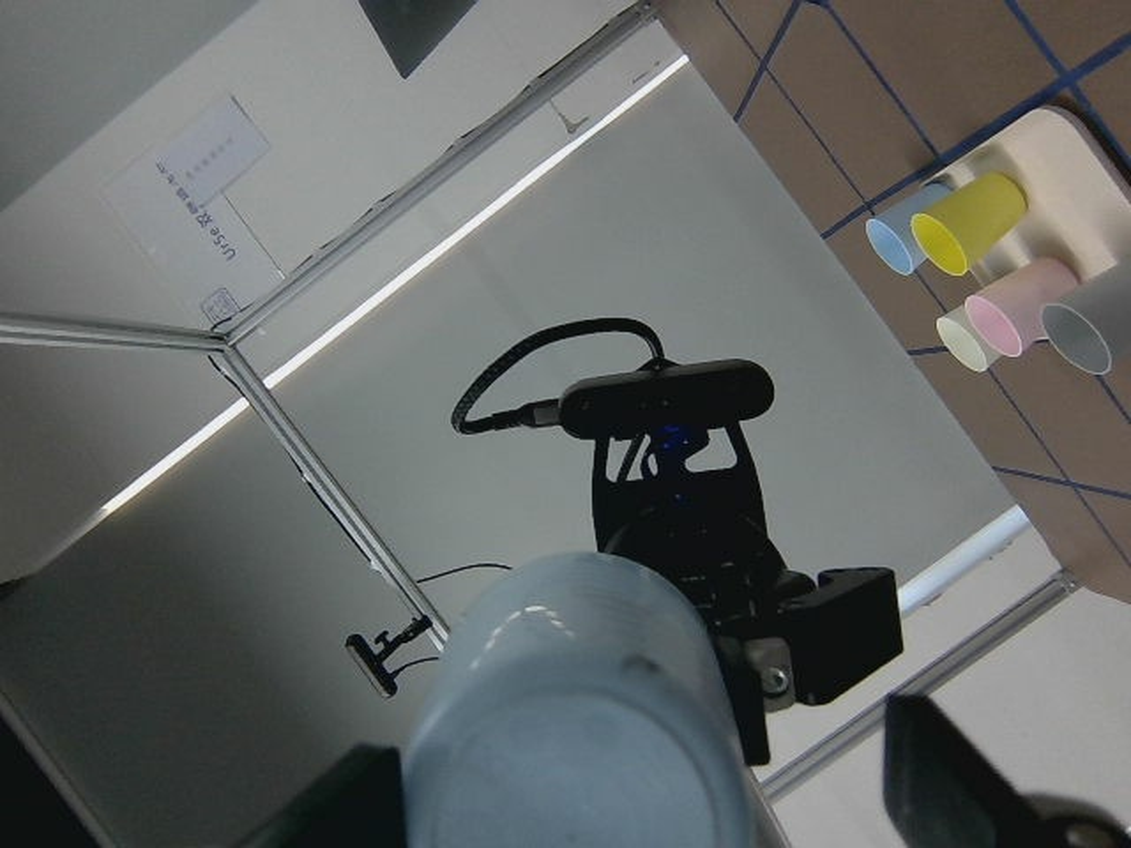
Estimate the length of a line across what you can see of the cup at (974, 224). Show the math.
Physical size ≈ 6.7 cm
Edge pixels: (953, 190), (989, 249)
Size in the image = √((989 - 953)² + (249 - 190)²) = 69 px
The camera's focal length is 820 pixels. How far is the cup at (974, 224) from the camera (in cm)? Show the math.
Distance from the camera = focal length · physical size / size in the image = 820 · 6.7 / 69 = 79.6 cm
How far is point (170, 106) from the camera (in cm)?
253.7
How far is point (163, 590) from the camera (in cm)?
254.3
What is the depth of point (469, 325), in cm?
250.6
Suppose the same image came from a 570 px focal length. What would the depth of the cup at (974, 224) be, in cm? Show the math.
Distance from the camera = focal length · physical size / size in the image = 570 · 6.7 / 69 = 55.3 cm
